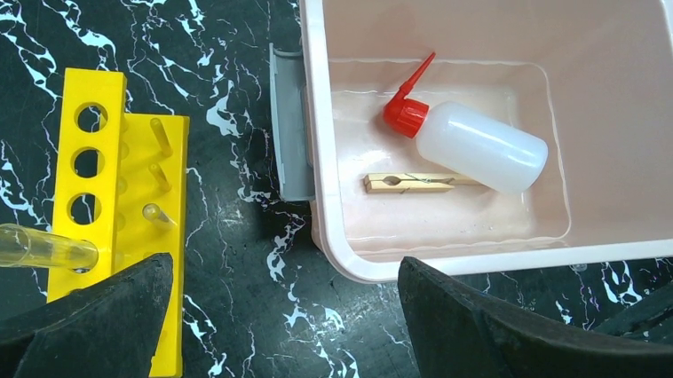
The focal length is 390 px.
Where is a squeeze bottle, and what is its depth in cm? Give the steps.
Location: (472, 144)
Edge pixels: (403, 84), (529, 186)
Apparent span = √((529 − 403)² + (186 − 84)²) = 162 px
Real span ≈ 15.0 cm
Depth = focal length × real span ÷ apparent span = 390 × 15.0 ÷ 162 = 36.1 cm
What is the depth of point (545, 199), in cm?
39.5
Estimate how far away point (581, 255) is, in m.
0.246
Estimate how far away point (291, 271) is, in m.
0.363
